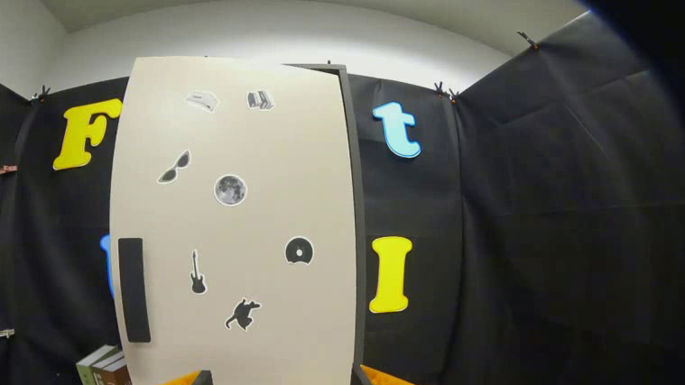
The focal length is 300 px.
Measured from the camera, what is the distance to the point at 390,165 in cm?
97.9

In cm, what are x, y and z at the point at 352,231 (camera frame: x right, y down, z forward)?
(1.4, 5.9, 39.2)

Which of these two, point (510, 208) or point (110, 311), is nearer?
point (110, 311)

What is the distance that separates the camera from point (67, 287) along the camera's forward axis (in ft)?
1.49

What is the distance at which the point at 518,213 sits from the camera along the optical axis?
796mm

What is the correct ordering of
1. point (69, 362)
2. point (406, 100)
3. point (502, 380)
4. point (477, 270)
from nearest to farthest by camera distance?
point (69, 362), point (502, 380), point (477, 270), point (406, 100)

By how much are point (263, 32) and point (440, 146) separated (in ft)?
2.81

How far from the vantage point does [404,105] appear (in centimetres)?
106.8

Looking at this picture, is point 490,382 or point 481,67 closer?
point 490,382

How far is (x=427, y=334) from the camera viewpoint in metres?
0.91

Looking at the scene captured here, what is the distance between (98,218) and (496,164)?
4.025 ft

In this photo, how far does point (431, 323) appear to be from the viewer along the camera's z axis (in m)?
0.93

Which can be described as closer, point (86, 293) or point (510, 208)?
point (86, 293)

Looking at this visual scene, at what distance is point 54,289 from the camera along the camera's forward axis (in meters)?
0.43

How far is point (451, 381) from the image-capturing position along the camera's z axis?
2.797 ft

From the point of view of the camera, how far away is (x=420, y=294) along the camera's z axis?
0.93m

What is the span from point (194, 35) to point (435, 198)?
3.725 feet

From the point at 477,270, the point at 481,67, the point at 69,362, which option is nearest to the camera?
the point at 69,362

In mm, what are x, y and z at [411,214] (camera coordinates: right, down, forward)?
(236, 76, 974)

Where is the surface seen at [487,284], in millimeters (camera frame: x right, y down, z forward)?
(525, 324, 876)

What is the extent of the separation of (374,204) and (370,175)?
107 mm

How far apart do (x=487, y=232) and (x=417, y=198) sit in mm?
286

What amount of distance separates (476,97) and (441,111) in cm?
17.5
